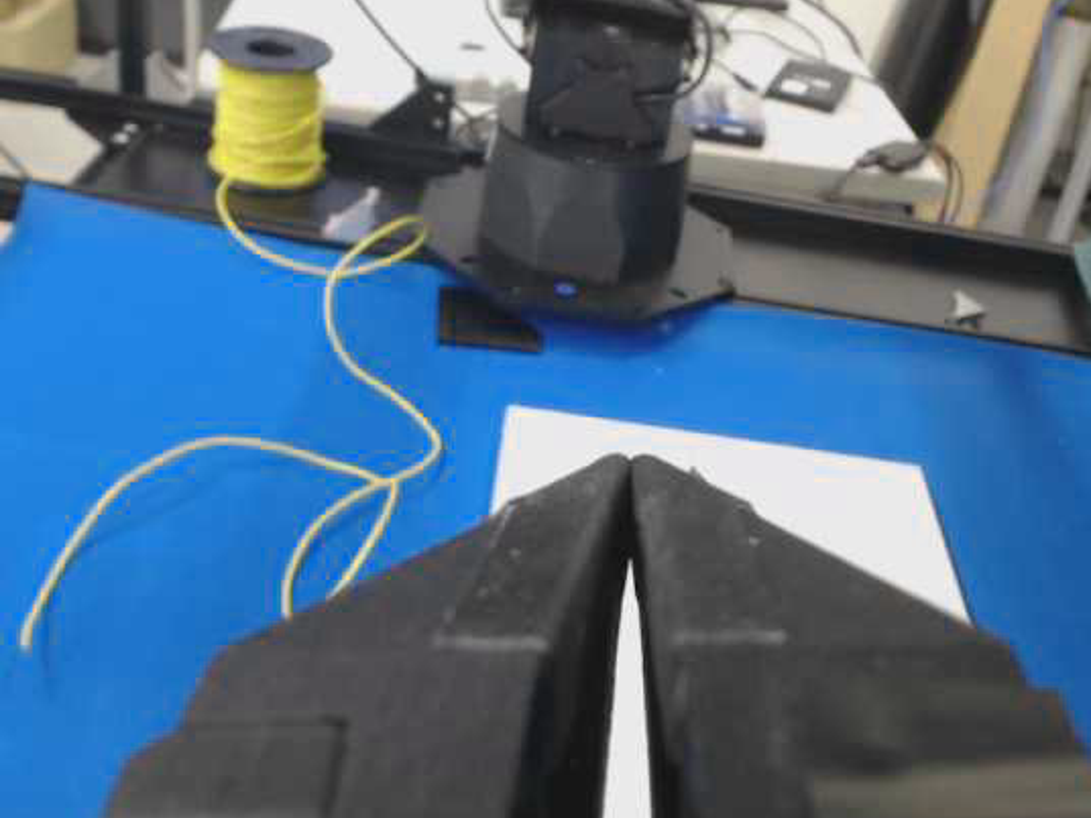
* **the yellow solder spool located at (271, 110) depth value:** 0.788 metres
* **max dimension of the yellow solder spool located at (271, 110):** 0.102 metres
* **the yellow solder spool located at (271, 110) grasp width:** 0.064 metres
